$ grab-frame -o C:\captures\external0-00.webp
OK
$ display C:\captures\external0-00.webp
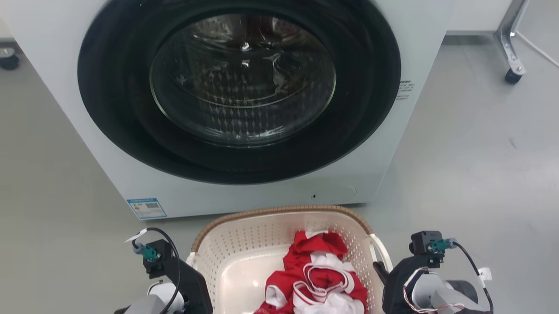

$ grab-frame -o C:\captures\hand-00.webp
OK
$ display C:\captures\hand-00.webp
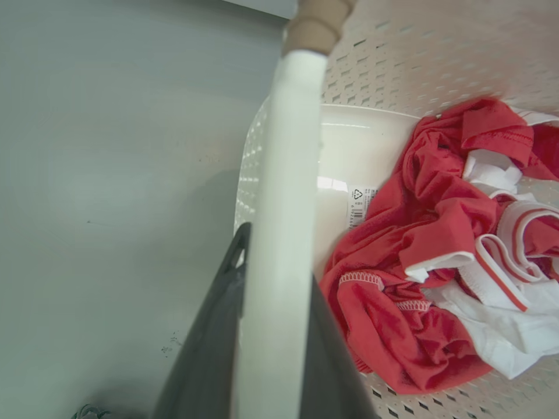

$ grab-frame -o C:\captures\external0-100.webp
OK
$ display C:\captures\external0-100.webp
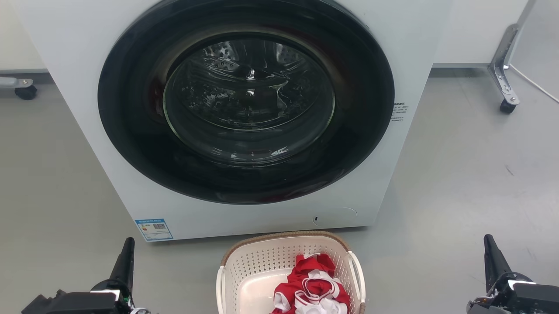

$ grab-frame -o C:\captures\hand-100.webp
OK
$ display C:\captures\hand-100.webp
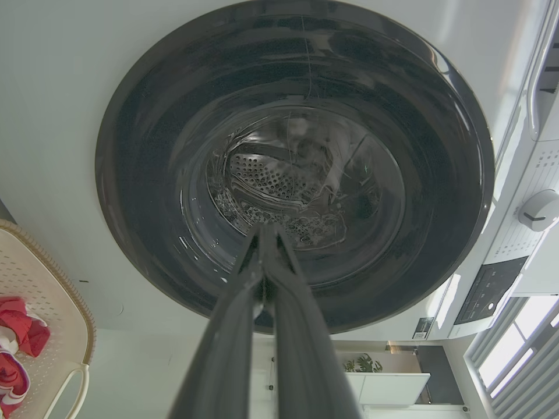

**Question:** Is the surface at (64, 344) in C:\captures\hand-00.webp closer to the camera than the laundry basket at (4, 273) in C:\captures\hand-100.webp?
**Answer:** Yes

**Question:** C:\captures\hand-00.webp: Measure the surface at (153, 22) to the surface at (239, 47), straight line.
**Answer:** ~10.8 centimeters

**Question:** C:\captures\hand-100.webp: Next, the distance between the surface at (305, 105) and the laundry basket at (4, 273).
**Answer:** ~48.5 centimeters

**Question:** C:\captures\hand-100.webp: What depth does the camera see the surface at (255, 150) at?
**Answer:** ~39.3 centimeters

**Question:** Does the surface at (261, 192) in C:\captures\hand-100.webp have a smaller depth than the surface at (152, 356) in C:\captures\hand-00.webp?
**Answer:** No

